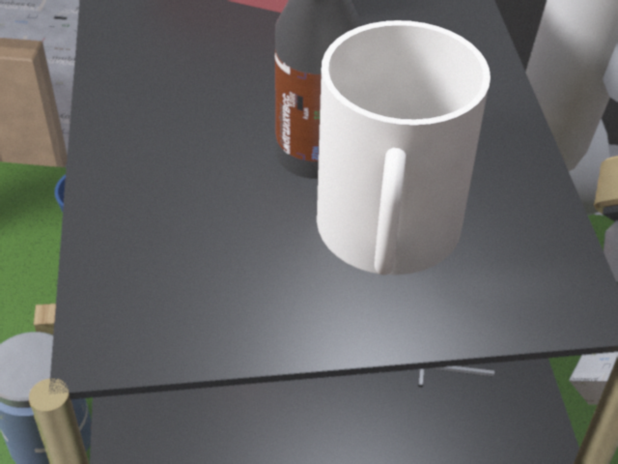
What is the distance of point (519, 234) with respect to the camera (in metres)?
0.588

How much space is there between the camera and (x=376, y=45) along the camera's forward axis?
54.8 cm

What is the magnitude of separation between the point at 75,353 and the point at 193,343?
6.2cm

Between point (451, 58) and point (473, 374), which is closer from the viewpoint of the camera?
point (451, 58)

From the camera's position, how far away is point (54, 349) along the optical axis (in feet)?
1.719

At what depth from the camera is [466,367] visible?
0.681 m

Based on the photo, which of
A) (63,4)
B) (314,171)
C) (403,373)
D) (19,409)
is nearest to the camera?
(314,171)

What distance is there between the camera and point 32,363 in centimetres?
86.8

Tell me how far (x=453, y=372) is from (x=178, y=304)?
0.227 m

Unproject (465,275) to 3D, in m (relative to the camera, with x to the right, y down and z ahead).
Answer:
(0.090, 0.025, 0.565)

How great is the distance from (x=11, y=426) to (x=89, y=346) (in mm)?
393

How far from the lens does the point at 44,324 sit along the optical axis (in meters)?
1.025

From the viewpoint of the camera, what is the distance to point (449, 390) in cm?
67.3

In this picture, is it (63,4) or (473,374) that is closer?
(473,374)

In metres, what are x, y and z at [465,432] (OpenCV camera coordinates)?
(0.104, 0.132, 0.650)

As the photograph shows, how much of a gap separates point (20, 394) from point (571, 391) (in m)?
0.541

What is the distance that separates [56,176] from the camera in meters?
1.214
